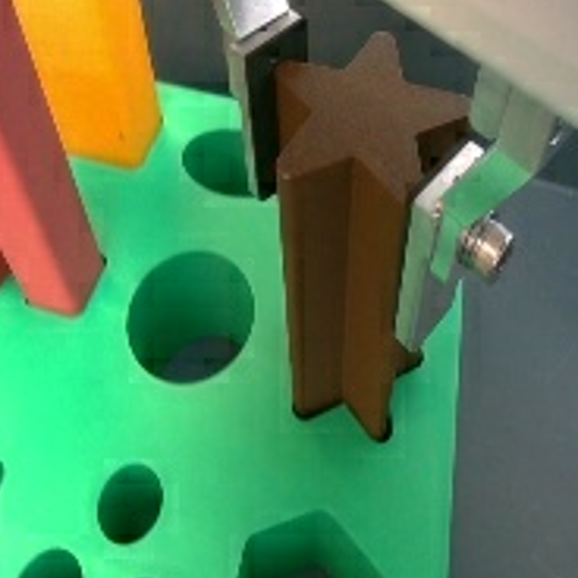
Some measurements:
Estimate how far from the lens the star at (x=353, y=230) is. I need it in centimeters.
Maybe 14.2 cm.
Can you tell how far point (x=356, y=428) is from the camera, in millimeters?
The camera is 181 mm from point (x=356, y=428).
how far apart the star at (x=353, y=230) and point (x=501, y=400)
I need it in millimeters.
~144 mm
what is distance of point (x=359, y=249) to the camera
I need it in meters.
Close to 0.142 m.
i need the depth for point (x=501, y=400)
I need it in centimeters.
24.1 cm from the camera.
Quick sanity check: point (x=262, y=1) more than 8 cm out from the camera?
yes
